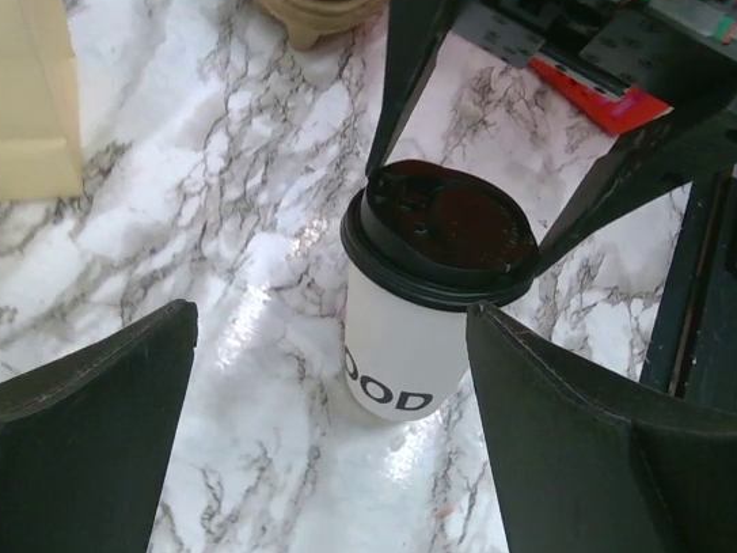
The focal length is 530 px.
[request] What's the distance between the gripper's fingertips and the cup?
[reply] 99 millimeters
